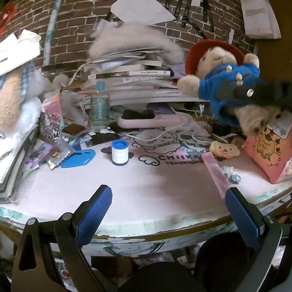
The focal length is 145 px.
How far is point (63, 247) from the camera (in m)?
0.042
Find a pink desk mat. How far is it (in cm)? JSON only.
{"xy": [125, 187], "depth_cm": 19.9}
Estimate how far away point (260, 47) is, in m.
0.578
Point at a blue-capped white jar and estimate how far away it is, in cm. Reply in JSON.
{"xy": [119, 153], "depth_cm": 22.2}
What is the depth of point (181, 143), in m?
0.330
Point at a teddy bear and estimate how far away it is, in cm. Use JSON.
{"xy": [223, 81], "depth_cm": 13.7}
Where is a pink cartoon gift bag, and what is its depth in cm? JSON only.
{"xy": [277, 156], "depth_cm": 23.7}
